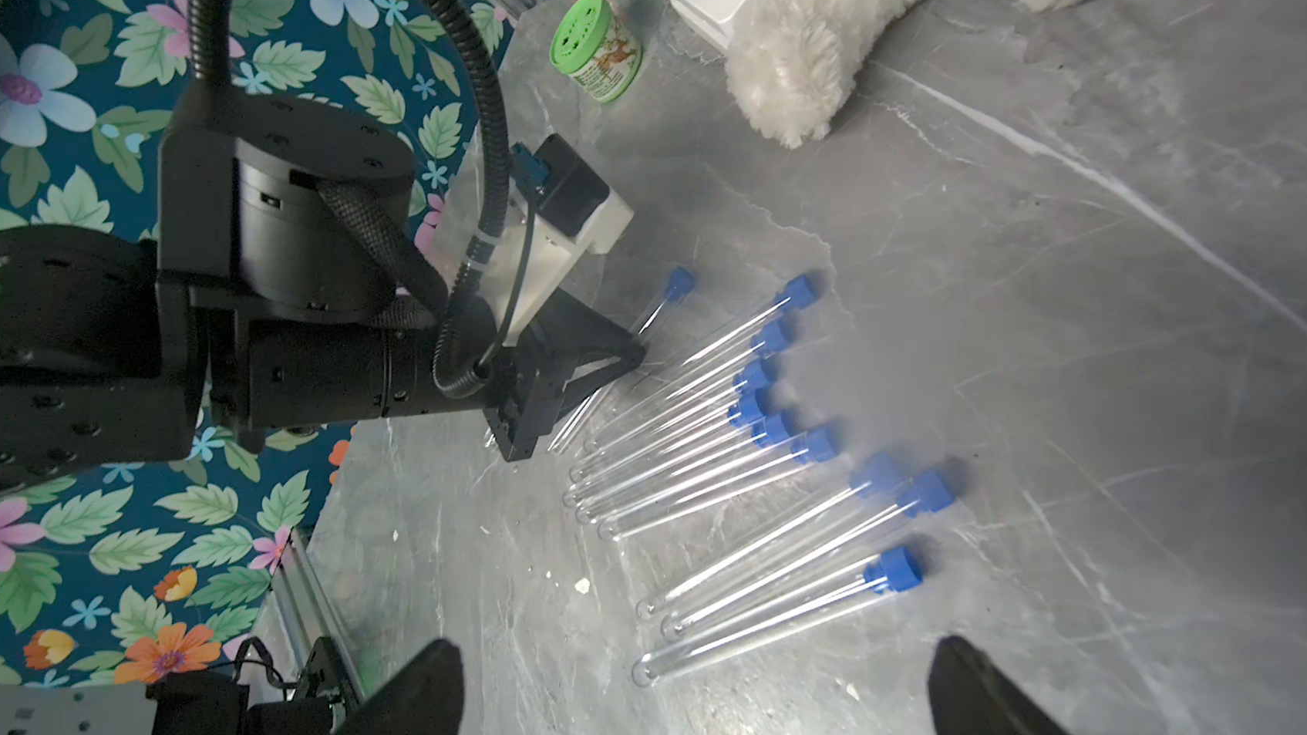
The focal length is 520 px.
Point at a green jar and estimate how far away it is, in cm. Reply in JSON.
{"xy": [593, 50], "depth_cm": 43.0}
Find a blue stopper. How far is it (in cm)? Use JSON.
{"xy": [928, 493], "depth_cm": 21.6}
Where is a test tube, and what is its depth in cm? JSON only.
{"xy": [886, 578], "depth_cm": 20.7}
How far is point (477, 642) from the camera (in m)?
0.377
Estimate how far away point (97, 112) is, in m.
0.507
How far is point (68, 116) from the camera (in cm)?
49.6
